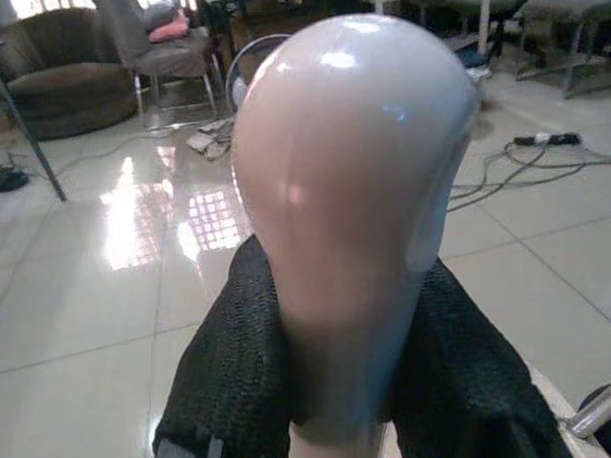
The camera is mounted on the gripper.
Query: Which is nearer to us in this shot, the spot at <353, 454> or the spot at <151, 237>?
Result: spot at <353, 454>
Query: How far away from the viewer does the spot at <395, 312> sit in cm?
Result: 6.2
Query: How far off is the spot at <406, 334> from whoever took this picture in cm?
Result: 6.9
